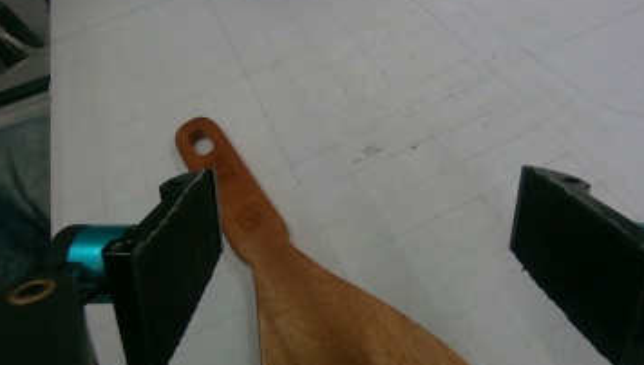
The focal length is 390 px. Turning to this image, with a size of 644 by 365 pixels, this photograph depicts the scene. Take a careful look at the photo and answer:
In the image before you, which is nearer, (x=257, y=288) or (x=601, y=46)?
(x=257, y=288)

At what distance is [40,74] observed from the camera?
54.17 inches

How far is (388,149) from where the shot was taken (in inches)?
7.71

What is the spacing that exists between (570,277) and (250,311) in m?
0.119

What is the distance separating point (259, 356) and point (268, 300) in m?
0.021

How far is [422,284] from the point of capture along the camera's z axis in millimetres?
157

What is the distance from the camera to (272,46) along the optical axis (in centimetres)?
25.4

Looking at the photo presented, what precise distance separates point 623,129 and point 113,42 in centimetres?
32.0

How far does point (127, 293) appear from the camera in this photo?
0.064m

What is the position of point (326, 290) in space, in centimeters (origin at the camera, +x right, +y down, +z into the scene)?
(0.2, 4.1, 15.2)

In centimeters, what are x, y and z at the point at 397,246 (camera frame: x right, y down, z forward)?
(3.2, 2.7, 16.7)

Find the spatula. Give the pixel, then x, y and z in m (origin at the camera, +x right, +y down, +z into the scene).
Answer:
(304,291), at (-0.007, 0.042, 0.153)

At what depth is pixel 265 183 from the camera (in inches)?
7.65

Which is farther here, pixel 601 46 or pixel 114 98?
pixel 114 98

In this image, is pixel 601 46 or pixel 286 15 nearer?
pixel 601 46

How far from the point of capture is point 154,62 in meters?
0.262

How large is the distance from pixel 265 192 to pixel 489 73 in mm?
139

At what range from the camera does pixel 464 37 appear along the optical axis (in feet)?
0.769
